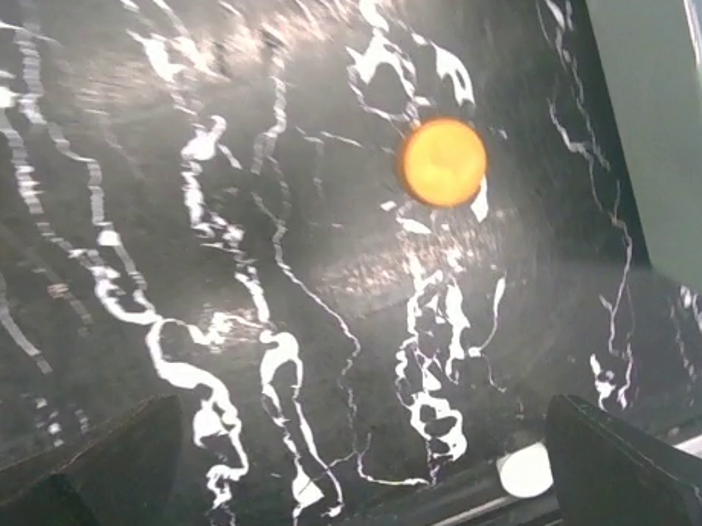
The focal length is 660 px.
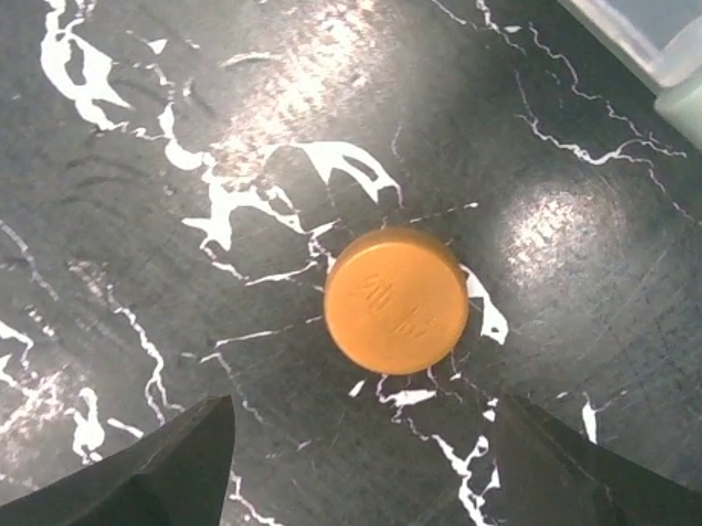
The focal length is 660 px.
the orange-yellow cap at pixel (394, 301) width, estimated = 3.9 cm.
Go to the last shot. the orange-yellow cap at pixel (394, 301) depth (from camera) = 17.8 cm.
